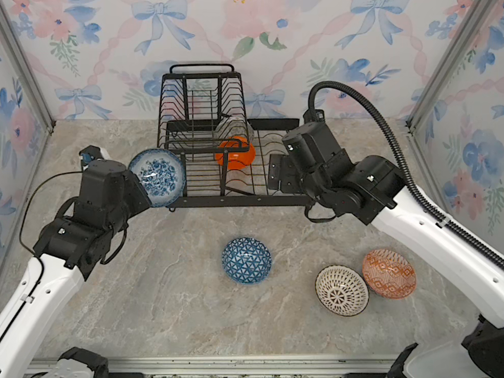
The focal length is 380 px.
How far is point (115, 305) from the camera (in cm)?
87.3
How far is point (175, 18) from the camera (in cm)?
98.9
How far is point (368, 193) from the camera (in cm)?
47.9
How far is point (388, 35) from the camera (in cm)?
102.6
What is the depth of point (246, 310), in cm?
86.3
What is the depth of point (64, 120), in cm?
124.9
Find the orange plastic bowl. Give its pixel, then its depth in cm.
(237, 160), 109.0 cm
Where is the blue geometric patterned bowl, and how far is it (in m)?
(247, 261), 0.922 m
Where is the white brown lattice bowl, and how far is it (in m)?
(343, 291), 0.872 m
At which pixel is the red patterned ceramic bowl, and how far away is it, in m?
(387, 273), 0.902 m
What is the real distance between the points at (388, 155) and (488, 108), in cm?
27.9
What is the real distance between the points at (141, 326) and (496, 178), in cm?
89.7
